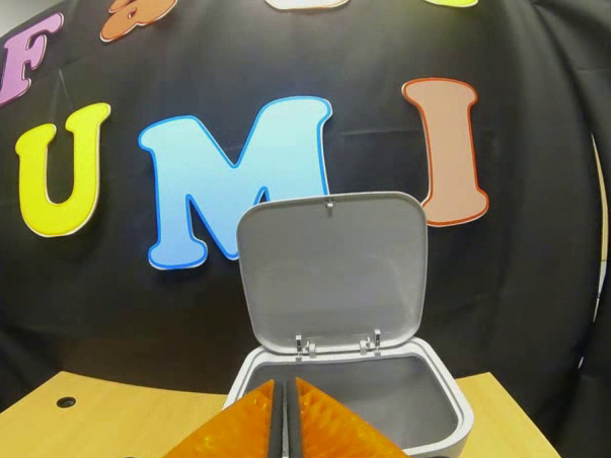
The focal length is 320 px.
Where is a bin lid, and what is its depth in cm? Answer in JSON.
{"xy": [331, 246], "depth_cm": 30.9}
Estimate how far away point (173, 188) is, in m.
0.536
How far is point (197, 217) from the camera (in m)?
0.540
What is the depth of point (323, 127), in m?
0.499
